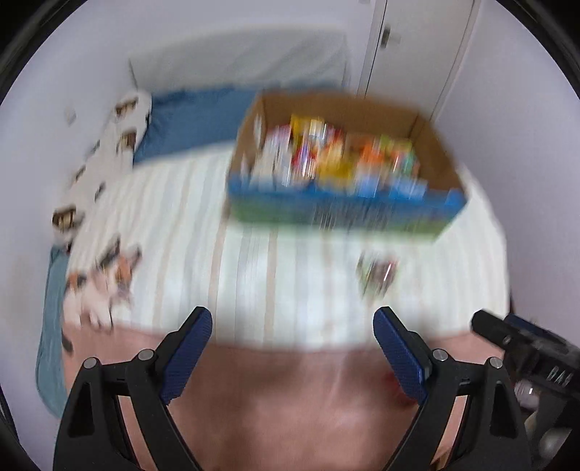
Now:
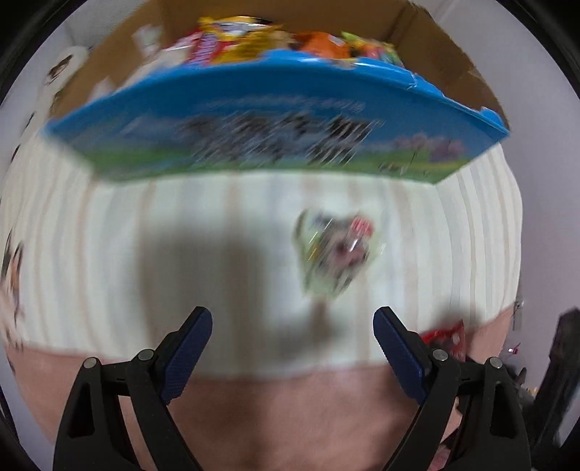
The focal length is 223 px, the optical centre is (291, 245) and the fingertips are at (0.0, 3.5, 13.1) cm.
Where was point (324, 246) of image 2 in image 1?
[373, 272]
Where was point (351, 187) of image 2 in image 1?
[388, 239]
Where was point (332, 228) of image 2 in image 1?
[377, 262]
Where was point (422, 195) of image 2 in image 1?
[426, 245]
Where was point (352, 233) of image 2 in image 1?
[387, 266]
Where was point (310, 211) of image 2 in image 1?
[367, 252]
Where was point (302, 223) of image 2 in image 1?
[362, 259]
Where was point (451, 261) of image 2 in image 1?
[444, 285]
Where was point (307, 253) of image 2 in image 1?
[364, 276]
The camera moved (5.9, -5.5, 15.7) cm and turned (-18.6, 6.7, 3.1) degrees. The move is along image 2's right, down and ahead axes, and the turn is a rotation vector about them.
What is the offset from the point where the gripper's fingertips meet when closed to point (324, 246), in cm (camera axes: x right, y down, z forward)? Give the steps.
In image 1: (373, 272)
Lens distortion: too large to triangulate
Depth by eye ≈ 15.3 cm
Right of the camera = (x - centre x) × depth / focal length = (324 - 291) × 15.3 / 223 = 2.3 cm
Down from the camera = (y - centre y) × depth / focal length = (246 - 245) × 15.3 / 223 = 0.1 cm
From the fingertips = (right, down, depth) - fingertips = (2.3, 0.1, 15.3) - (0.0, 3.5, 13.1) = (2.3, -3.4, 2.2) cm
Between the fingers? no
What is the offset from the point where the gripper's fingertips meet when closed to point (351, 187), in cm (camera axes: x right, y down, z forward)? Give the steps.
In image 1: (388, 239)
Lens distortion: too large to triangulate
Depth by eye ≈ 16.9 cm
Right of the camera ≈ 4.8 cm
Down from the camera ≈ -4.7 cm
From the fingertips = (right, down, depth) - fingertips = (4.8, -4.7, 16.9) - (0.0, 3.5, 13.1) = (4.8, -8.2, 3.8) cm
Between the fingers? no
